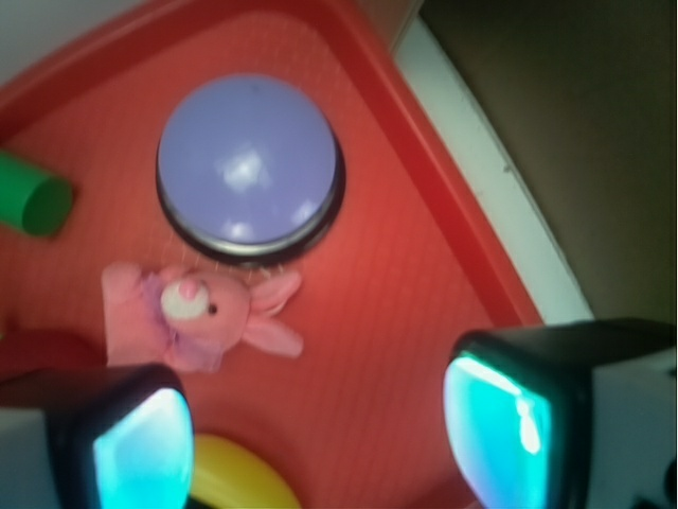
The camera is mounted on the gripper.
What is the distance between the camera and the point at <47, 328> in metres? Round it.
Roughly 0.16 meters.

how about the cylinder, is it farther than 0.075 meters from the camera
If something is missing from the image, reply "unknown".
Yes.

Point to the rabbit. If something is missing from the image, reply "unknown".
<197, 314>

From the camera, how far is the purple button in metres? Round it. If something is missing from the image, reply "unknown".
Estimated at 0.13 meters.

what is distance of the point at <236, 380> to the camera
[metres] Round it.
0.17 meters, roughly.

